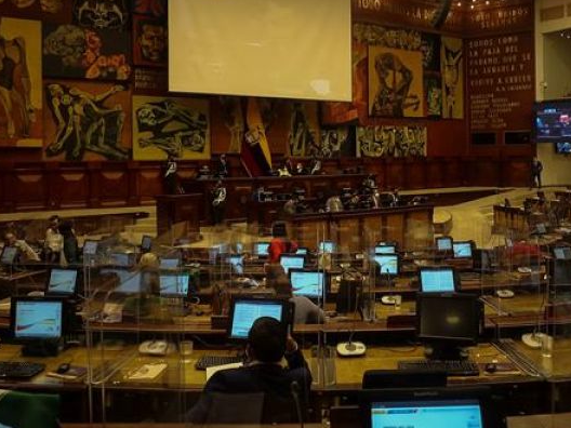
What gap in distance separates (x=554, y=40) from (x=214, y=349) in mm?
19075

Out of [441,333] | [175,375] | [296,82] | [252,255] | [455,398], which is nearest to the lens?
[455,398]

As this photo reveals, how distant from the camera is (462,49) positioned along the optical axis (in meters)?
20.2

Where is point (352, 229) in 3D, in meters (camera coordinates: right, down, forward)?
(1.39, 0.30, 11.52)

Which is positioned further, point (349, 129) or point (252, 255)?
point (349, 129)

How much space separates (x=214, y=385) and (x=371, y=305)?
7.54 ft

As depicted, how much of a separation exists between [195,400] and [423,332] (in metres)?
1.73

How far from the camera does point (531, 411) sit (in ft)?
12.1

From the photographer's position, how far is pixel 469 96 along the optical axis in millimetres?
20186

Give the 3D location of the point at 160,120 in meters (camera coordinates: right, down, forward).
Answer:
(-3.15, -2.41, 14.34)

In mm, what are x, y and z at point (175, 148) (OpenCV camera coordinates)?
(-2799, -1714, 14550)

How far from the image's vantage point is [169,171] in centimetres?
1336

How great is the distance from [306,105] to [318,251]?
9.64m

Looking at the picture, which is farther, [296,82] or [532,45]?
[532,45]

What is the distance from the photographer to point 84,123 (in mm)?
13482

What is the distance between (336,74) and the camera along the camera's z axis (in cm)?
1576

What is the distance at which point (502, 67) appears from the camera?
19.6 metres

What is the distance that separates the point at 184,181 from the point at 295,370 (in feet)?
34.3

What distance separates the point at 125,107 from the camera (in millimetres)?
13896

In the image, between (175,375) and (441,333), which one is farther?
(441,333)

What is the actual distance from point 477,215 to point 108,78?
408 inches

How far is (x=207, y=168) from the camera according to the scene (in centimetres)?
1416

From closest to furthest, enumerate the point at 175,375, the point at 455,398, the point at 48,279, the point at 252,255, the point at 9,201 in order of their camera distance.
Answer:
the point at 455,398 → the point at 175,375 → the point at 48,279 → the point at 252,255 → the point at 9,201
